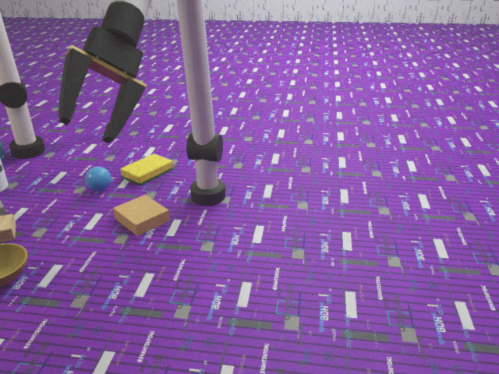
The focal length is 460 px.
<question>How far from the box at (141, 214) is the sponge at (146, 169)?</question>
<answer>205 millimetres</answer>
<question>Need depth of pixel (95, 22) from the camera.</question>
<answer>Close to 3066 millimetres.</answer>
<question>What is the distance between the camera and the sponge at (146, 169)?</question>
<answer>Roughly 1102 millimetres from the viewpoint.</answer>
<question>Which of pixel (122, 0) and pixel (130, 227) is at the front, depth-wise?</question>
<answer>Pixel (122, 0) is closer to the camera.</answer>
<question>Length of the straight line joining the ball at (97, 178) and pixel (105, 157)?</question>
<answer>They're about 206 millimetres apart.</answer>
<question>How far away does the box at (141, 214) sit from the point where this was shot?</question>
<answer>925 millimetres, roughly.</answer>
